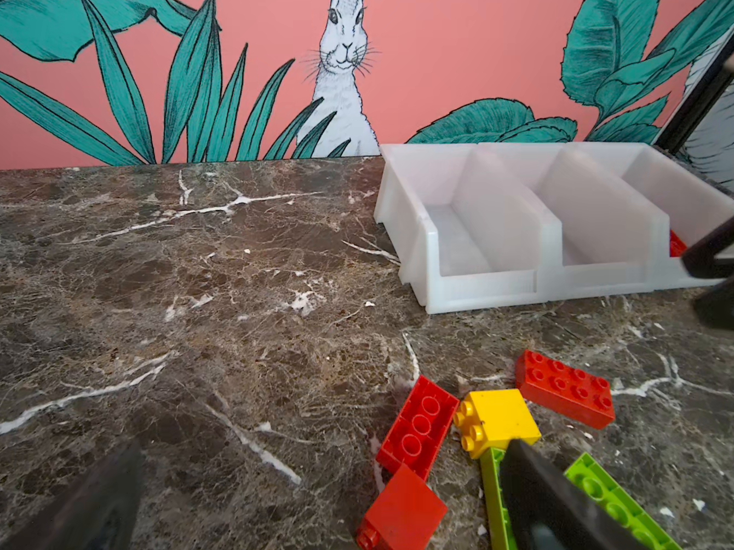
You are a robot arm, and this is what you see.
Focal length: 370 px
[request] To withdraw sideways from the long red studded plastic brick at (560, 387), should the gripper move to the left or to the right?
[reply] Left
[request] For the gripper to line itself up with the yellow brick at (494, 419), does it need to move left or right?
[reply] Right
